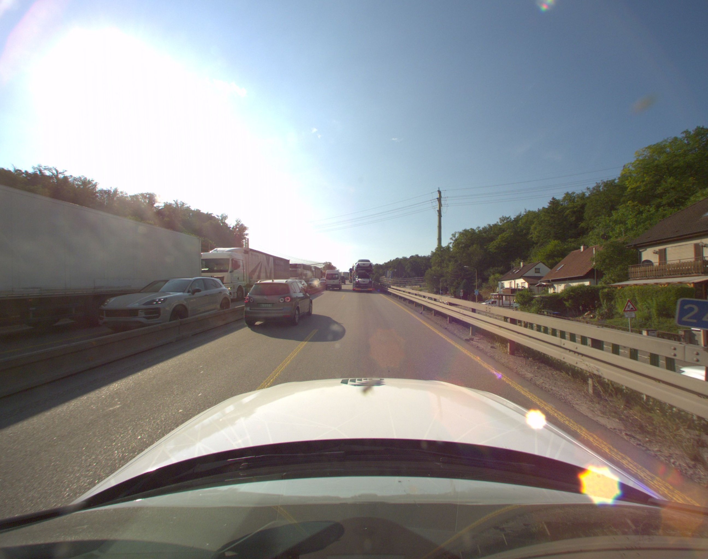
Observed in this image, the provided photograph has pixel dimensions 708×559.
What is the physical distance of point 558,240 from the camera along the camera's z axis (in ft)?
189

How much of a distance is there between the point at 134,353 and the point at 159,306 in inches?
108

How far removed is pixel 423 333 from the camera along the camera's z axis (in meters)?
7.48

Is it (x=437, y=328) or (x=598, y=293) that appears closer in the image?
(x=437, y=328)

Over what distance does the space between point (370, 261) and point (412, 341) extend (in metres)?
23.6

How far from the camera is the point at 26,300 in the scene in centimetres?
728

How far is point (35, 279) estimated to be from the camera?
7299 mm

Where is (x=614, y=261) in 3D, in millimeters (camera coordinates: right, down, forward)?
(26028, -1642, 26961)

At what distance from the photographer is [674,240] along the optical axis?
20.6 metres

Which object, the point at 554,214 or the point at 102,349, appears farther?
the point at 554,214

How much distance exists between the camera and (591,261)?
1259 inches

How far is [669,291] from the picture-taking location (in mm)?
17181

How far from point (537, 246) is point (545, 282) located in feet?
112

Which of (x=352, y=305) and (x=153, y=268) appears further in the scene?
(x=352, y=305)

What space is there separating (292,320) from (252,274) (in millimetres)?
14635

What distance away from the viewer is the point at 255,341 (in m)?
6.72

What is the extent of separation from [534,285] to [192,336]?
173 feet

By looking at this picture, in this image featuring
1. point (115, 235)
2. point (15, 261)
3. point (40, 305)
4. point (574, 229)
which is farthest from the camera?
point (574, 229)

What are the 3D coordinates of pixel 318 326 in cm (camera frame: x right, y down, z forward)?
(-134, 158, 874)

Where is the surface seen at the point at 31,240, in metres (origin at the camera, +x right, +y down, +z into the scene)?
(-8.95, -1.02, 7.23)

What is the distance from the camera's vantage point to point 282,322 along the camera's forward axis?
789 cm

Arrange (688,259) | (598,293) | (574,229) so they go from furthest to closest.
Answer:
1. (574,229)
2. (598,293)
3. (688,259)

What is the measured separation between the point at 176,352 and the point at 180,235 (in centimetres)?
979
